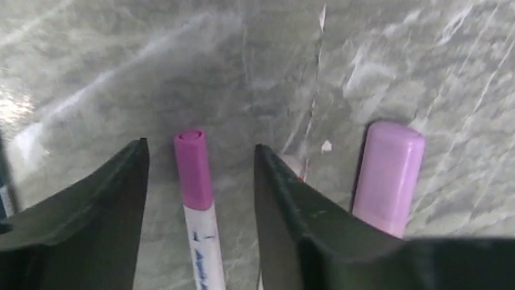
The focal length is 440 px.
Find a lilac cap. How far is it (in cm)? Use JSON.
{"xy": [394, 146], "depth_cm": 17.9}
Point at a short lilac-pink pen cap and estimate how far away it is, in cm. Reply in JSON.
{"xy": [190, 143], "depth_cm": 16.6}
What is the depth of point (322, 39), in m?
0.175
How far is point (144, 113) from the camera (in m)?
0.166
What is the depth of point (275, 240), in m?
0.094
